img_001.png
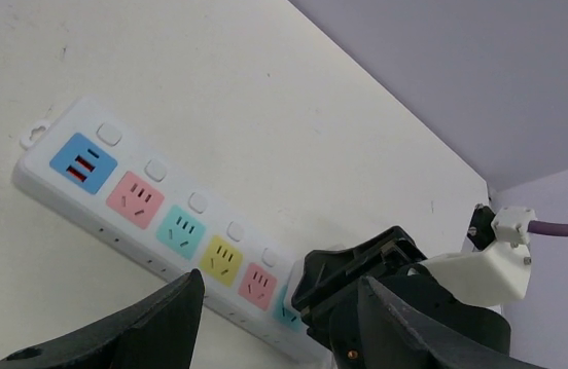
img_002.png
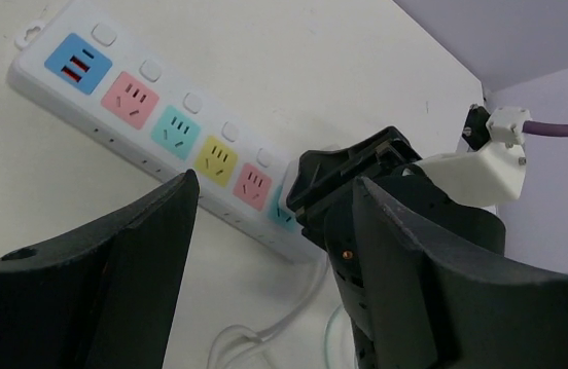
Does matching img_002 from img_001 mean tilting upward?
no

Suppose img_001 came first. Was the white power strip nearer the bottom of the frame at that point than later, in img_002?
yes

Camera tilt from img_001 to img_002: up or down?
down

